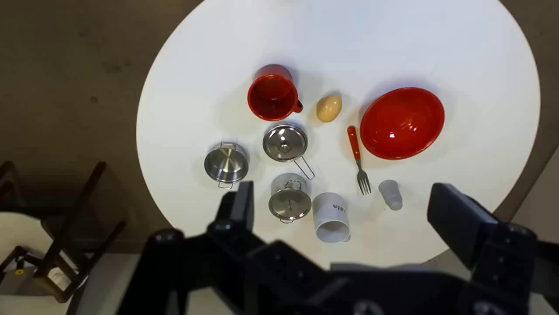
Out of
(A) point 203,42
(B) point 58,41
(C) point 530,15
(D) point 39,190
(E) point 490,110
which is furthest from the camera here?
(D) point 39,190

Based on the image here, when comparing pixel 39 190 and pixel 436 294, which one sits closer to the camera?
pixel 436 294

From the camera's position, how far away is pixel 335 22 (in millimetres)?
586

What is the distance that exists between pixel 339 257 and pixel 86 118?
58.22 inches

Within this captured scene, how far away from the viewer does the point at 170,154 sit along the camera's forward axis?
757 millimetres

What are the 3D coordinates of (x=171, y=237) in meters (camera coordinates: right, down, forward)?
(-0.036, 0.026, 0.106)

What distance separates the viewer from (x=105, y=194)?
6.465 ft

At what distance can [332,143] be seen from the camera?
2.398ft

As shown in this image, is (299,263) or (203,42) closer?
(299,263)

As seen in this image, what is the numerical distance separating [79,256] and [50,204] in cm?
61.3

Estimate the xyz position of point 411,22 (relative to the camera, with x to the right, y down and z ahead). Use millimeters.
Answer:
(239, -248, 583)

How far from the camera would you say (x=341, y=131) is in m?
0.711

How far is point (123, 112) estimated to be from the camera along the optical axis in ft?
5.401

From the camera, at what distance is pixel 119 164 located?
1839mm

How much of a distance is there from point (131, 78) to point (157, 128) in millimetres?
987

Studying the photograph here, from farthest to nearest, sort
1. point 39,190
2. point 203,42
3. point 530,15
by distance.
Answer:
point 39,190
point 530,15
point 203,42

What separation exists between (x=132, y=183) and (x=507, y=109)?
6.117 ft

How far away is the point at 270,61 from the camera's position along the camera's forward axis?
63.0 centimetres

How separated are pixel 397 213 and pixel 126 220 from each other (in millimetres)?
1828

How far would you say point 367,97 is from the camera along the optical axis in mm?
666

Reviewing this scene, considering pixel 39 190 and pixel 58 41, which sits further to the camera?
pixel 39 190

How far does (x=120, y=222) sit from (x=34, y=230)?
685mm

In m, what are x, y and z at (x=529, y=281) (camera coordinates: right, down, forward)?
(0.067, 0.033, 0.086)
